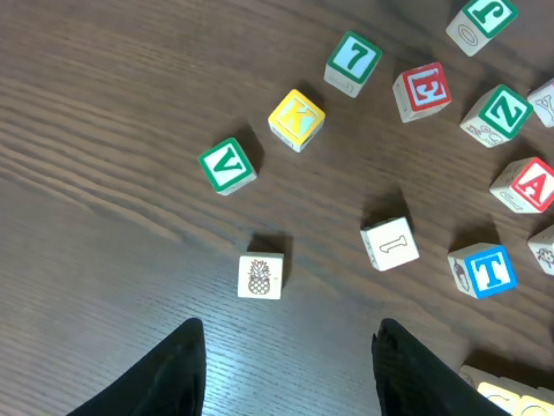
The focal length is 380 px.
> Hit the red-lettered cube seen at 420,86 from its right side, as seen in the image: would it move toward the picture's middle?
yes
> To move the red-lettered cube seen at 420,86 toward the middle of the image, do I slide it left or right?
left
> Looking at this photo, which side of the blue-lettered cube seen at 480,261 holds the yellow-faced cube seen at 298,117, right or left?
left
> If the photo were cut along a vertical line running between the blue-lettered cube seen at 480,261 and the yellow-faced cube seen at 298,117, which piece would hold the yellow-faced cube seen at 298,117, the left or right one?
left
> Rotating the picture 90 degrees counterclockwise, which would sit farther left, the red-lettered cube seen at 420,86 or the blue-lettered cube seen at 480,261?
the red-lettered cube
